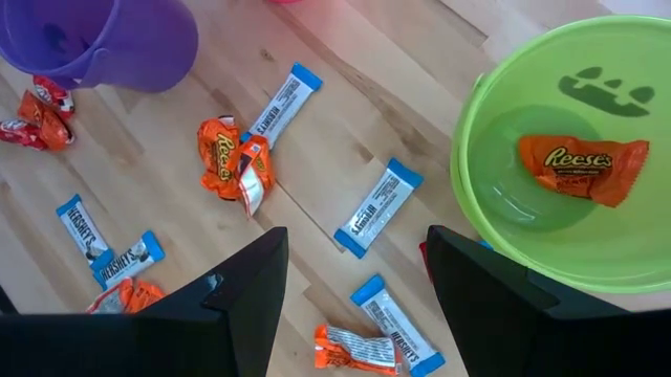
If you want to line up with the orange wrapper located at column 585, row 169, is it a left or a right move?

right

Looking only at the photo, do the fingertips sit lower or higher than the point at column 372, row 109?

Lower.

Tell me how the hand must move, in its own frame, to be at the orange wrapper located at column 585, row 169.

181 millimeters to the right / 22 millimeters down / 150 millimeters forward.

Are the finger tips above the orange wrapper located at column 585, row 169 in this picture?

No.

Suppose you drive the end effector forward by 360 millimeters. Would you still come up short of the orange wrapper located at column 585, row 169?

No.

